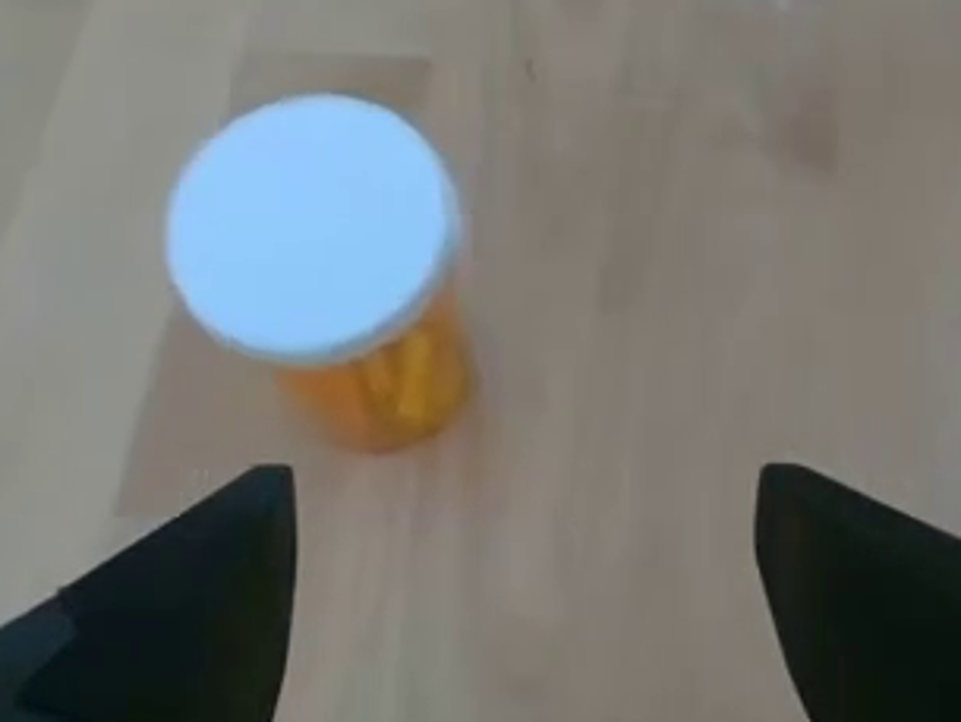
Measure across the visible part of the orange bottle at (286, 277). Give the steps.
True size: about 4.2 cm
Endpoints: (174, 287), (451, 264)
Size in pixels = sqrt((451 - 174)^2 + (287 - 264)^2) = 278 px
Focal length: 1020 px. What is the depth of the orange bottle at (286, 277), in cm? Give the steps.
Distance from the camera = focal length * true size / size in pixels = 1020 * 4.2 / 278 = 15.4 cm
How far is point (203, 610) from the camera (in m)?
0.077
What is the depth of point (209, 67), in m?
0.253
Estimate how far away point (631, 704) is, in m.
0.183
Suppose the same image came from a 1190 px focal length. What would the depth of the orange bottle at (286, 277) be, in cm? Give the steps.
Distance from the camera = focal length * true size / size in pixels = 1190 * 4.2 / 278 = 18.0 cm
